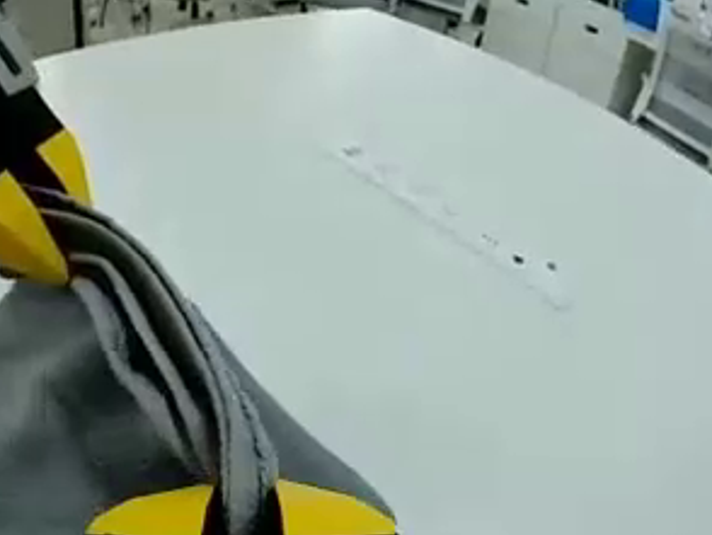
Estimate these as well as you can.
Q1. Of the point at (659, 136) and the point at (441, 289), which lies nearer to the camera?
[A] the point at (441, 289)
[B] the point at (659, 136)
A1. A

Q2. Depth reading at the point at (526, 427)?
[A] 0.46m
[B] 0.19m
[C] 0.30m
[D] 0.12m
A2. C

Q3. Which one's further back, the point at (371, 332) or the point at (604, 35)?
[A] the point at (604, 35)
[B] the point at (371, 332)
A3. A

